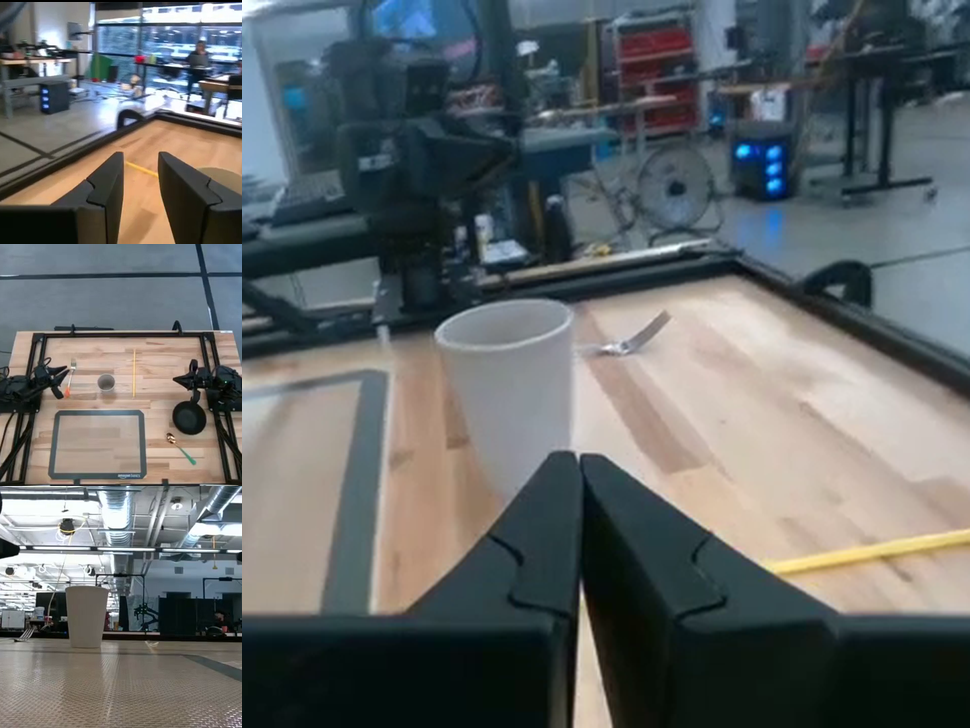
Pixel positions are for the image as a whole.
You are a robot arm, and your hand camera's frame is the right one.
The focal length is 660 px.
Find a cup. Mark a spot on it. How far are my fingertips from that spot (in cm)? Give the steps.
Where the fingertips would meet: at (577, 478), depth ≈ 10.9 cm
Cup: at (505, 391), depth ≈ 37.4 cm
Ahead = object depth - fingertip depth = 37.4 - 10.9 = 26.5 cm
Right of the fingertips ≈ -1.5 cm
Down from the fingertips ≈ -0.4 cm
Total distance = √(ahead² + right² + down²) = √(26.5² + (-1.5)² + (-0.4)²) = 26.5 cm
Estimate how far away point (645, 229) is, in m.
4.284
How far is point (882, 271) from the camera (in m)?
3.142
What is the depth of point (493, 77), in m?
1.021
